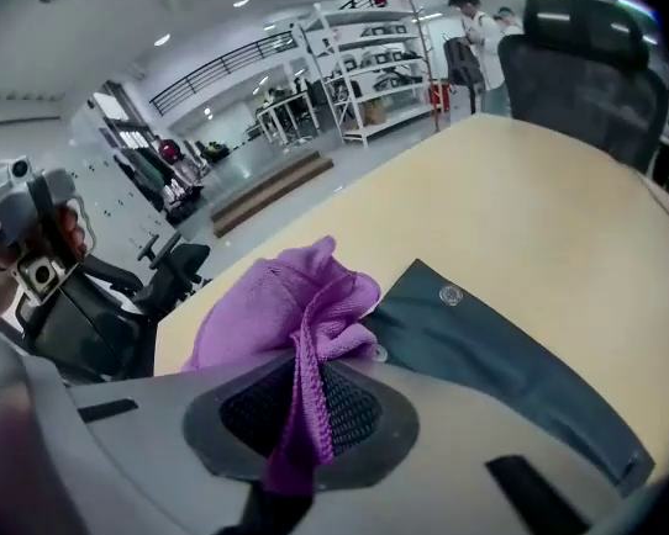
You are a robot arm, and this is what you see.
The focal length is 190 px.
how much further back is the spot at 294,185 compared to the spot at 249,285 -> 2.112 m
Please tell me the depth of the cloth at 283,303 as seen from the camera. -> 0.107 m
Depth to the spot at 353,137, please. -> 2.570 m
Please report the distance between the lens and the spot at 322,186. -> 2.071 m
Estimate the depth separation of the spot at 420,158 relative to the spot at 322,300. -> 0.215 m
